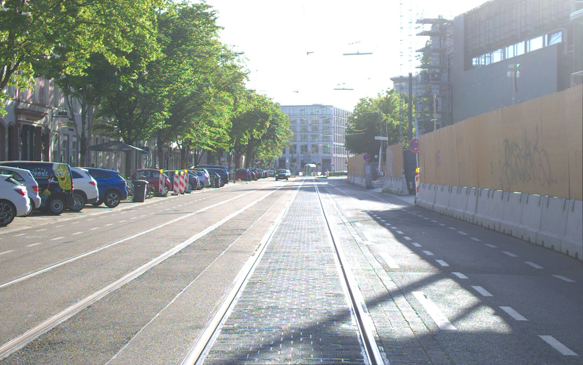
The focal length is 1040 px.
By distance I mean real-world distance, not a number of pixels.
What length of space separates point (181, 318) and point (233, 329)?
2.78ft

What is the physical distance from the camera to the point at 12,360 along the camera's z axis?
322 inches

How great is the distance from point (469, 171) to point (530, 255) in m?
14.4

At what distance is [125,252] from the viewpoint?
1877 cm

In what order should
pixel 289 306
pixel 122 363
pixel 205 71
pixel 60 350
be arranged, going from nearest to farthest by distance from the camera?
1. pixel 122 363
2. pixel 60 350
3. pixel 289 306
4. pixel 205 71

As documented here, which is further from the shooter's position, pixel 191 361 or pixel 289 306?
pixel 289 306

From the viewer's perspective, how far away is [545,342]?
9.33 meters

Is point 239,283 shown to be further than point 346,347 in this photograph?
Yes

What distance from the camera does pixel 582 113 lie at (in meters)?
18.8

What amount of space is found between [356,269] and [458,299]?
3.19 metres

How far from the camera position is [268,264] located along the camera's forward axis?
1642cm

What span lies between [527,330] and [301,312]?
239 centimetres

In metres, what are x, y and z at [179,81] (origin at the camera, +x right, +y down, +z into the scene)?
(-5.93, -5.22, 56.02)

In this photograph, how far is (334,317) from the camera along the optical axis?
10.7 meters

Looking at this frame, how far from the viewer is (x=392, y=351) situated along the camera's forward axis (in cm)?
875

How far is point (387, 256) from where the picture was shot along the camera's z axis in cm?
1808

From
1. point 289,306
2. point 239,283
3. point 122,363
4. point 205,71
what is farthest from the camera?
point 205,71

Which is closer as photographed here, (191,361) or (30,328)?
(191,361)

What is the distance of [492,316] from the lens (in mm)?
11012

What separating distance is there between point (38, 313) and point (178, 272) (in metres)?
4.46

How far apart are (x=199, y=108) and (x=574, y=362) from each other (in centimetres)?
6121

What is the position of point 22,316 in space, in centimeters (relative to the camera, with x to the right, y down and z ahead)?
(-270, 138, 1052)

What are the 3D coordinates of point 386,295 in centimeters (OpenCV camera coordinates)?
(116, 139, 1254)
